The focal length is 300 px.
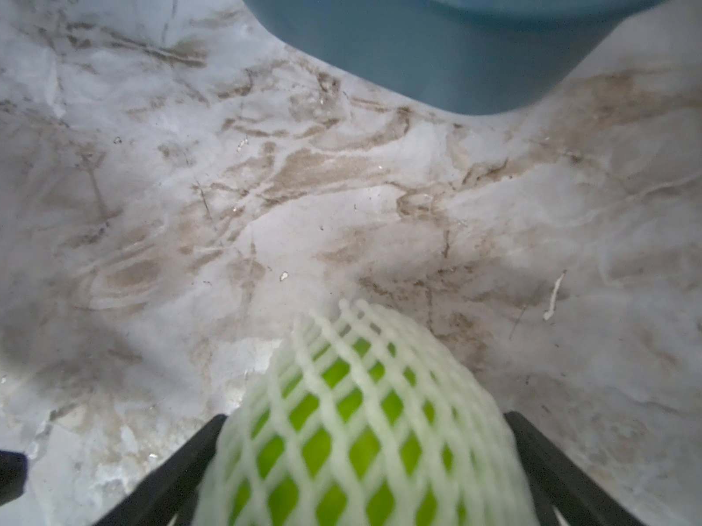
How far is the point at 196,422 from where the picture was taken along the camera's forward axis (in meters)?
0.139

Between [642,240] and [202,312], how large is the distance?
0.183 m

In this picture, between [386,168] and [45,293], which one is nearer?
[386,168]

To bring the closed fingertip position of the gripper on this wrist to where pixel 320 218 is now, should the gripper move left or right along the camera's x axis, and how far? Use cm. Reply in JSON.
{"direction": "left", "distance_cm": 1.9}

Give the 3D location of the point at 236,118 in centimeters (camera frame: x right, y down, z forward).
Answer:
(-5.1, -6.1, 13.7)

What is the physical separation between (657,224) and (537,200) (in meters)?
0.044

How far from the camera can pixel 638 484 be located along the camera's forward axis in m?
0.105

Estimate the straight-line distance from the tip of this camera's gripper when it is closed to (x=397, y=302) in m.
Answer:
0.046

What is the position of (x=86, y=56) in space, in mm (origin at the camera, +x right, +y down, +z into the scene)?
(-129, -95, 152)

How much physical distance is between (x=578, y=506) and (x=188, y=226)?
16.0cm

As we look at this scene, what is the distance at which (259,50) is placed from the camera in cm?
13.5

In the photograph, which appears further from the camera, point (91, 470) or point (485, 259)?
point (91, 470)

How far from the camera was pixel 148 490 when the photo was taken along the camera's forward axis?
6.8cm

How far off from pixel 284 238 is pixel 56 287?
11.9 cm

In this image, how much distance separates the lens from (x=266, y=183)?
13.4 centimetres

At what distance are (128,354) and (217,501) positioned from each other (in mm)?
109

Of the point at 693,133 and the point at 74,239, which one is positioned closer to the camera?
the point at 693,133

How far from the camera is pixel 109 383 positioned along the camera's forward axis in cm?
14.7

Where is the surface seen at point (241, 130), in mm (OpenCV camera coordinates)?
(-49, -56, 136)

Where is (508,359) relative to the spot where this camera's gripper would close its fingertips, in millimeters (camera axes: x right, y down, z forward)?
(57, -14, 19)

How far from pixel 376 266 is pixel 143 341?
11.4 cm

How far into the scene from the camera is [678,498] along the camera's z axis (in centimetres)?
10.2

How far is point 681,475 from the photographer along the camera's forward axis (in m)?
0.102

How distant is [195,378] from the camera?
0.456 ft

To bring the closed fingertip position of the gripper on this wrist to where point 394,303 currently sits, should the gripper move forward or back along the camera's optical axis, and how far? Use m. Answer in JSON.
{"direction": "forward", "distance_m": 0.027}
